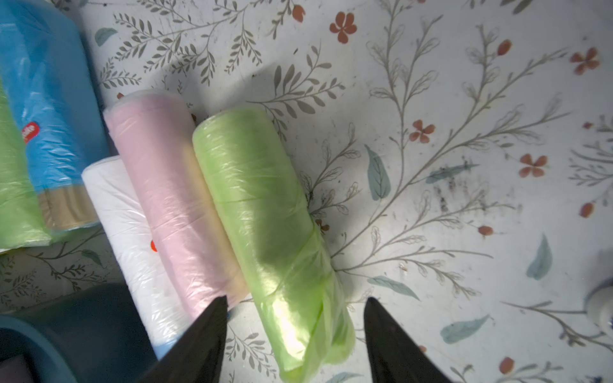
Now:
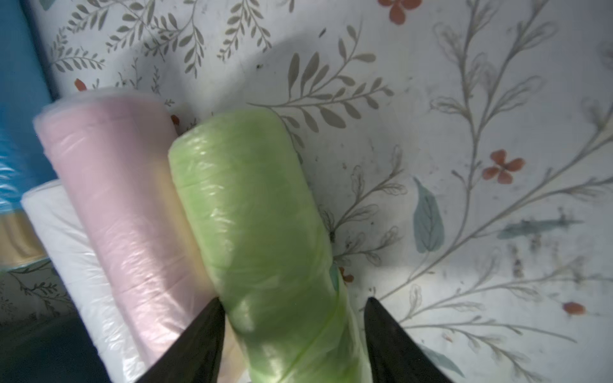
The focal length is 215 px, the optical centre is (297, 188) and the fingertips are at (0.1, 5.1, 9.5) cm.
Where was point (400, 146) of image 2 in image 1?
[353, 123]
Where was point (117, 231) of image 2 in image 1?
[157, 181]
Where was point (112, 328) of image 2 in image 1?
[145, 268]
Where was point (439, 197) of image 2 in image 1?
[383, 157]
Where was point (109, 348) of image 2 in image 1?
[142, 285]
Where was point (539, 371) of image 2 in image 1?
[471, 286]
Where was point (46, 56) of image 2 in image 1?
[96, 78]
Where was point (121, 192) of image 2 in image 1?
[161, 155]
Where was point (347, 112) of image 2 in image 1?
[315, 102]
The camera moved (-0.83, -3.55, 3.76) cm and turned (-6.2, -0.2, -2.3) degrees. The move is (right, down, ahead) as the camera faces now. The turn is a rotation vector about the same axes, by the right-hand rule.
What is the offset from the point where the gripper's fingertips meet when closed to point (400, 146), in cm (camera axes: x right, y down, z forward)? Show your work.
In image 1: (353, 123)
Lens distortion: small, but non-square pixels can throw off triangulation
Depth by eye: about 9.9 cm
Right of the camera = (x - centre x) * depth / focal length = (400 - 297) * 9.9 / 215 = 4.7 cm
Down from the camera = (y - centre y) * depth / focal length = (146 - 188) * 9.9 / 215 = -1.9 cm
Offset = (right, down, depth) - fingertips = (4.7, -1.9, 9.9) - (0.1, 5.1, 9.5) = (4.6, -7.0, 0.4) cm
Between the fingers? no
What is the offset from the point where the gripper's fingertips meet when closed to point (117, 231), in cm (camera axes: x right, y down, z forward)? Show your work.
In image 1: (157, 181)
Lens distortion: small
With the camera's turn undone = (157, 181) rotated by (6.2, 0.2, 2.3) degrees = (157, 152)
Parallax in y = 152 - 231 = -79 px
Pixels from centre = 152 - 188 = -36 px
Depth = (focal length * move down - pixels from centre * move ahead) / parallax = (215 * (-3.55) - (-36) * 3.76) / (-79) = (-763.25 - (-135.36)) / (-79) = -627.89 / (-79) = 7.9 cm
Right of the camera = (x - centre x) * depth / focal length = (117 - 297) * 7.9 / 215 = -6.6 cm
Down from the camera = (y - centre y) * depth / focal length = (231 - 188) * 7.9 / 215 = 1.6 cm
Offset = (right, down, depth) - fingertips = (-6.6, 1.6, 7.9) - (0.1, 5.1, 9.5) = (-6.7, -3.5, -1.6) cm
Between the fingers? no
